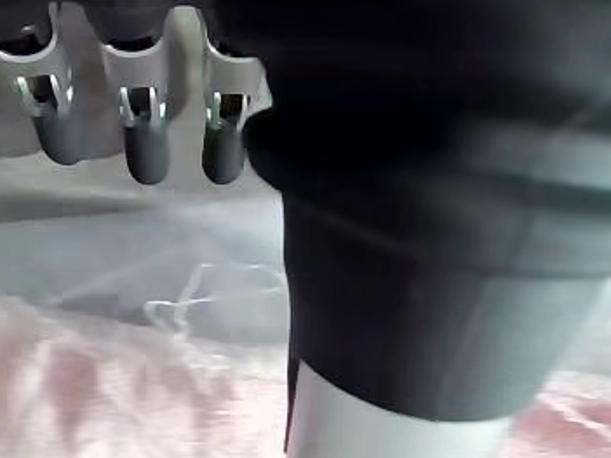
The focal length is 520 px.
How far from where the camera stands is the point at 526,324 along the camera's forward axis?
57 millimetres

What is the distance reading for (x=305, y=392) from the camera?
0.069m

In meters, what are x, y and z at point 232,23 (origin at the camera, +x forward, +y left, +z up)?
(0.066, 0.009, 0.026)

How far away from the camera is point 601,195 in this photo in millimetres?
56

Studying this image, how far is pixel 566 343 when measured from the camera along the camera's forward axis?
0.212 ft

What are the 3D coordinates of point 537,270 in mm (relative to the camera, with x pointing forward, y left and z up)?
(55, -23, -4)

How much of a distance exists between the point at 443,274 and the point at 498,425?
0.025 m

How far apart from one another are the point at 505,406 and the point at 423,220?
2.7 centimetres

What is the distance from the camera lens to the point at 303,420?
0.070 metres

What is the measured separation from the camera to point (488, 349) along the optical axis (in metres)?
0.056

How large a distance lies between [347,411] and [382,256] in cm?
2.0

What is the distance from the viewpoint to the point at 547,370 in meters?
0.065

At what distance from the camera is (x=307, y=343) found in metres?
0.068

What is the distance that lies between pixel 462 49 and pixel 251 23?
25 mm

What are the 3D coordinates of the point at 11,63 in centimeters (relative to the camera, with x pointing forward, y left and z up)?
(11.2, 6.6, 3.7)

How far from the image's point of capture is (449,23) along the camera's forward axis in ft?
0.169
